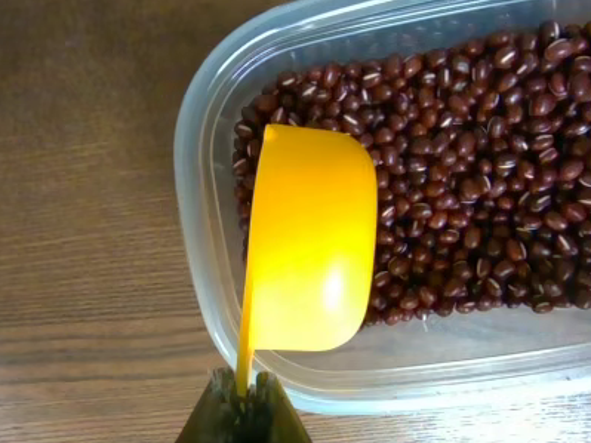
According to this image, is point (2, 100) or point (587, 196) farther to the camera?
point (2, 100)

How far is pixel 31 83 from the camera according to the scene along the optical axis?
0.195m

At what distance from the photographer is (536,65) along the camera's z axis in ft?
0.521

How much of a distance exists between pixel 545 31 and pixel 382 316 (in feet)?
0.345

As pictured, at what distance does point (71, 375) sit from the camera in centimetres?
21.4

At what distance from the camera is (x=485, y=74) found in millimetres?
162

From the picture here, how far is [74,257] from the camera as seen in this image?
8.11 inches

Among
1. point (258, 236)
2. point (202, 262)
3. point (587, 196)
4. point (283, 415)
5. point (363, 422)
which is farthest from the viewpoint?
point (363, 422)

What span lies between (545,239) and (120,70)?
174 millimetres

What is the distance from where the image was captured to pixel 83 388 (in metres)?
0.215

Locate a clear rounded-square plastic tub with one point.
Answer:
[203,147]

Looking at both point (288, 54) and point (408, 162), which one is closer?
point (288, 54)

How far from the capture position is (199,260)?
0.134 m

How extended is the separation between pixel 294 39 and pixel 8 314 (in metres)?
0.179

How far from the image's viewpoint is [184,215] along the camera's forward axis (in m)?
0.132

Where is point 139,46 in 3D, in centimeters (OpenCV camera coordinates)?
(-6.5, -7.3, 19.4)

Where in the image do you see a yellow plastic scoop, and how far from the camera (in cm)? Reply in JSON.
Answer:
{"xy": [310, 242], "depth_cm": 11.4}

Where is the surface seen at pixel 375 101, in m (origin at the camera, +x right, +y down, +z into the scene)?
(0.026, -0.040, 0.162)

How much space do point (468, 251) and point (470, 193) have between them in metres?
0.021
